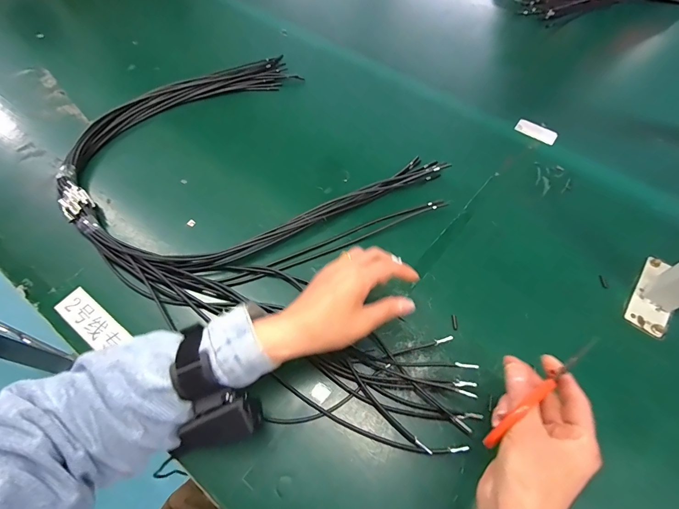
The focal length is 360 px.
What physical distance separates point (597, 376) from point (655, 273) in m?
0.150

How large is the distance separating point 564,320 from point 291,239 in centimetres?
33.4

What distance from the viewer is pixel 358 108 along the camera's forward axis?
60.0 cm

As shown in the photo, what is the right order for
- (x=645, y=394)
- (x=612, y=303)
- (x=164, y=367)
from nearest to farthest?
(x=164, y=367), (x=645, y=394), (x=612, y=303)

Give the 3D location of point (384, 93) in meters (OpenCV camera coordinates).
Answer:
(0.077, -0.273, 0.601)

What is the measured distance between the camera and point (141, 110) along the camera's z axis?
0.557 meters

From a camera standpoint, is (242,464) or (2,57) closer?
(242,464)

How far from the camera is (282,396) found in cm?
35.5

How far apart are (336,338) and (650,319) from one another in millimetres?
363

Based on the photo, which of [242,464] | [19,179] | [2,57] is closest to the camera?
[242,464]

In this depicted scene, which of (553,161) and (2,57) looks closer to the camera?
(553,161)

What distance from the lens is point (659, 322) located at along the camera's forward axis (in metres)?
0.396

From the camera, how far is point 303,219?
0.446 metres

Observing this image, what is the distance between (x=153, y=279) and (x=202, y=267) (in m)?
0.057

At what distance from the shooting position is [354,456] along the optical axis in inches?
13.10

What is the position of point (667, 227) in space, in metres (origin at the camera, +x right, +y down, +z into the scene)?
(0.421, -0.035, 0.455)

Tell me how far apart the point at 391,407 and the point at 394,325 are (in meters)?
0.086

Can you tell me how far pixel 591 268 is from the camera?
1.418 feet

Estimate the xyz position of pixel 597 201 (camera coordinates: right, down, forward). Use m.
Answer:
(0.348, -0.071, 0.480)

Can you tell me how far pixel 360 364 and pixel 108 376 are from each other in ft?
0.750

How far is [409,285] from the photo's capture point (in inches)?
16.72

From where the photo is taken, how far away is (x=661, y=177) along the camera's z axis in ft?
1.797

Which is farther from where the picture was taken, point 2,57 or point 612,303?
point 2,57
